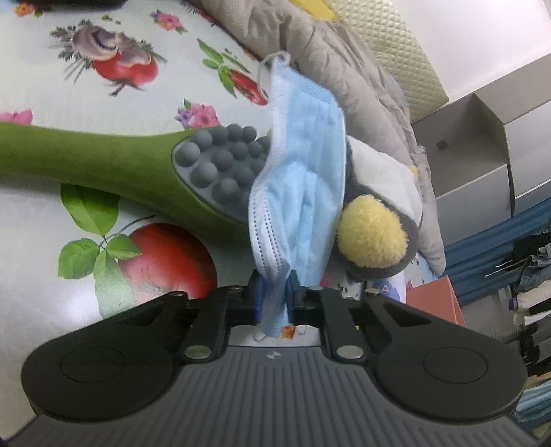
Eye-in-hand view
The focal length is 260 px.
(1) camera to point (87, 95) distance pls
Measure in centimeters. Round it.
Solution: Estimated at 14 centimeters.
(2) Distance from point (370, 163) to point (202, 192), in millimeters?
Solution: Best guess: 168 millimeters.
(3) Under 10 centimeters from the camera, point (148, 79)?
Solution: nope
